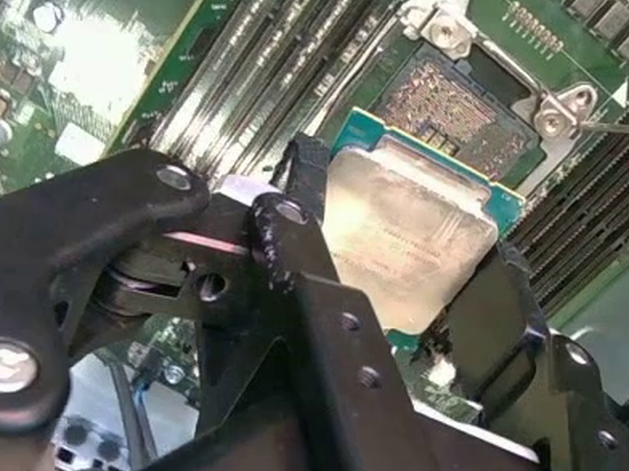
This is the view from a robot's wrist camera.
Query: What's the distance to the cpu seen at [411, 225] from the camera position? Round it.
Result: roughly 14 cm
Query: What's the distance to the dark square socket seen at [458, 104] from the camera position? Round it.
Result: roughly 20 cm
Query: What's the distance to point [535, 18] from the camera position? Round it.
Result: roughly 19 cm
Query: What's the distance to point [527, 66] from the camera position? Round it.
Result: roughly 20 cm
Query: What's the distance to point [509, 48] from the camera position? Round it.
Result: roughly 20 cm
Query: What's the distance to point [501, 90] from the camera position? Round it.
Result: roughly 20 cm
